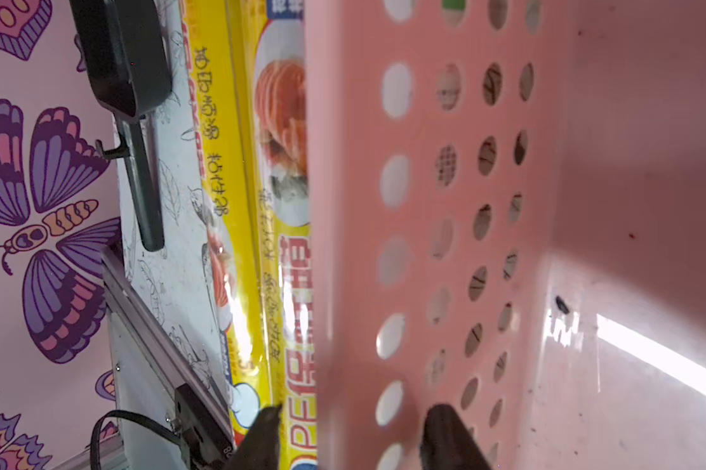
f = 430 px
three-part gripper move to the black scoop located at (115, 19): Left 15 cm; up 6 cm; forward 22 cm.
